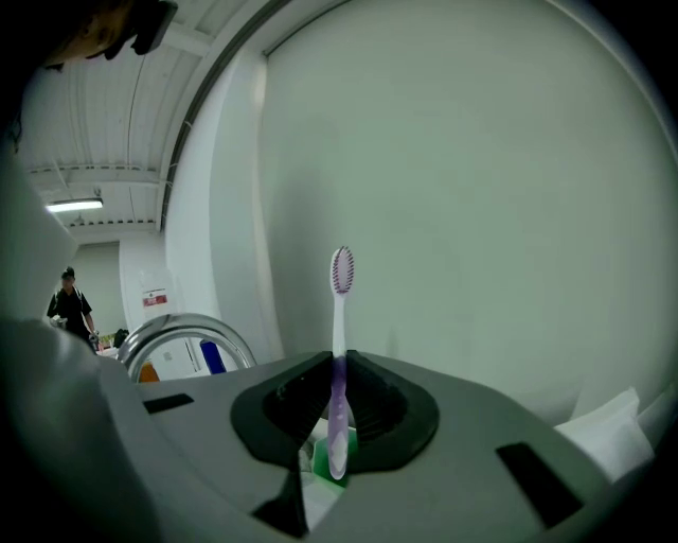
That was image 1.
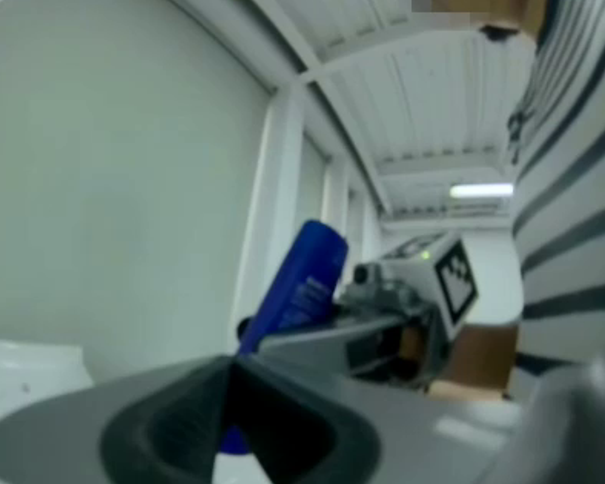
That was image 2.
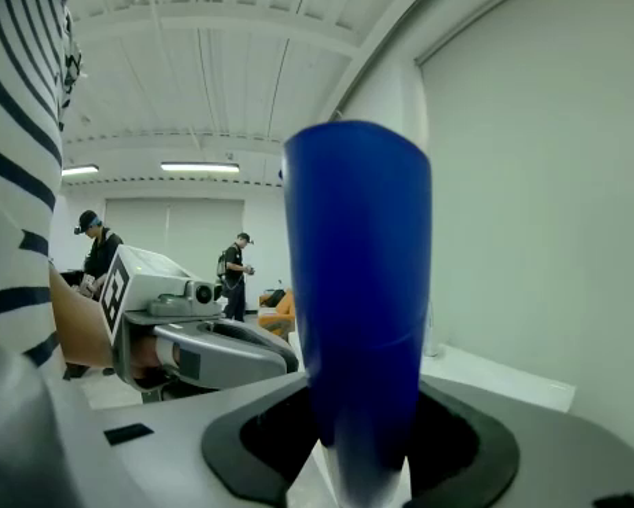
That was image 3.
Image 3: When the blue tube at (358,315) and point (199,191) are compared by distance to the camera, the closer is the blue tube at (358,315).
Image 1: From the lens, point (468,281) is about 20.8 centimetres away.
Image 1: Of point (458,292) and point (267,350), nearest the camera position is point (458,292).
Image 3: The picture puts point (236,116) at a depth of 230.6 centimetres.
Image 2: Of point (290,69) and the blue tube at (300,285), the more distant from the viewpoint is point (290,69).
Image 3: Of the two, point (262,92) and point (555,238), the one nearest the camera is point (555,238).
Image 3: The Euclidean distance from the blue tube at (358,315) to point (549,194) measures 83.8 centimetres.
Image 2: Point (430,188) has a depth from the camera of 313.6 centimetres.
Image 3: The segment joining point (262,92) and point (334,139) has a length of 255.1 centimetres.
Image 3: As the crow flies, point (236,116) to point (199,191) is 269.9 centimetres.
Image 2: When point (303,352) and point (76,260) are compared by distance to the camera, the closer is point (303,352).
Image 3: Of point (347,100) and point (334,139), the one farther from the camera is point (347,100).
